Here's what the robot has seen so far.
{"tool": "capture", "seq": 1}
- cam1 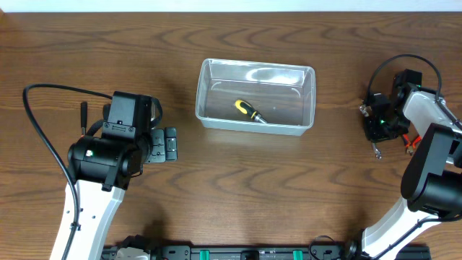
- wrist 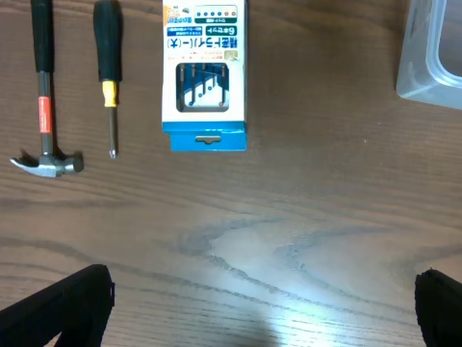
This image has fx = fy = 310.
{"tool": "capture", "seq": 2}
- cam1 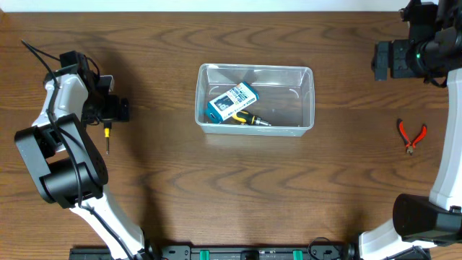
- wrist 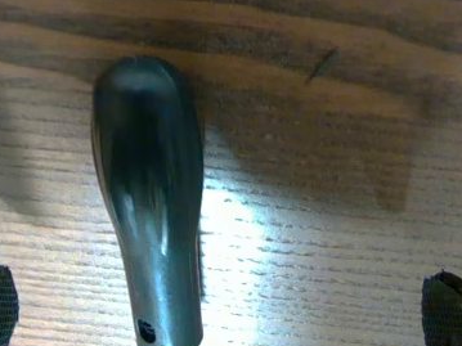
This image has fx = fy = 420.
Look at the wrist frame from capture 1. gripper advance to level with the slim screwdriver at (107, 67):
241 millimeters
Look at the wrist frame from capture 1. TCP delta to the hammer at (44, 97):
left 218 millimeters; up 6 millimeters; forward 237 millimeters
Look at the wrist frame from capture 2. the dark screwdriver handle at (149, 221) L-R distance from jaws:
left 15 millimeters
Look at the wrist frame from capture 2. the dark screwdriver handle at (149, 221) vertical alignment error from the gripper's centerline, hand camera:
up 16 millimeters
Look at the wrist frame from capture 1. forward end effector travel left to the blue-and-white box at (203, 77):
231 millimeters
